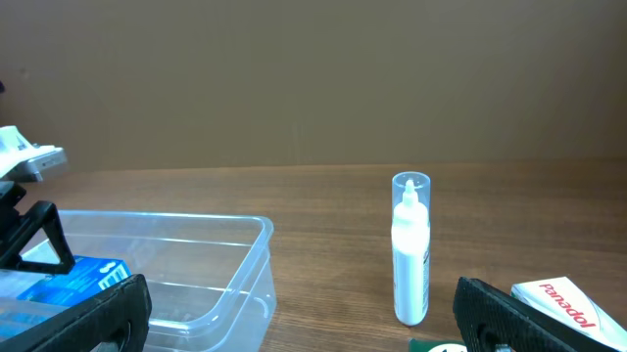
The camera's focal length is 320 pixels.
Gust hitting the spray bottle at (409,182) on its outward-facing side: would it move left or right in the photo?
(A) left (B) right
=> A
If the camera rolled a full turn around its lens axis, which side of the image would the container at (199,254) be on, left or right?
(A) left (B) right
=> A
